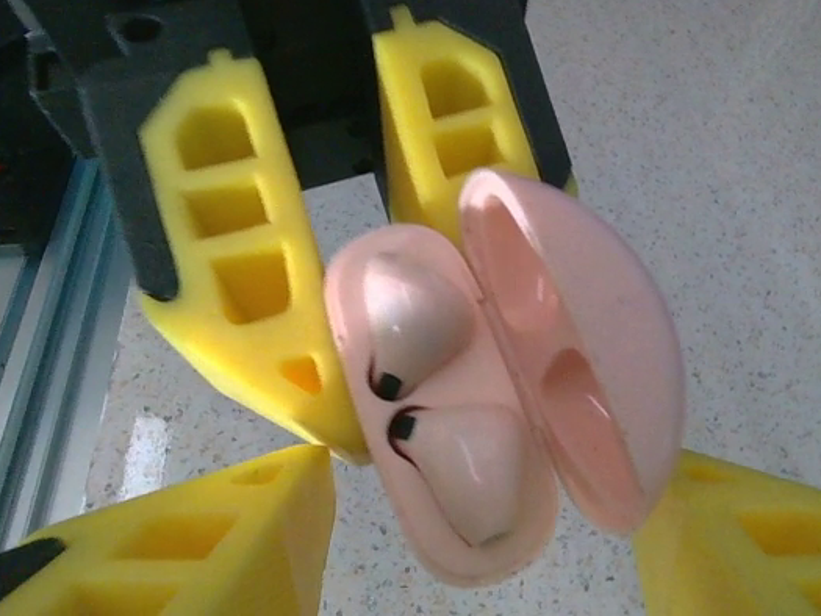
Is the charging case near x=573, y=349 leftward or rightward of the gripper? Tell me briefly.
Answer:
In this image, the charging case near x=573, y=349 sits on the gripper's right.
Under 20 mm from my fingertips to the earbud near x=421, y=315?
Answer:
No.
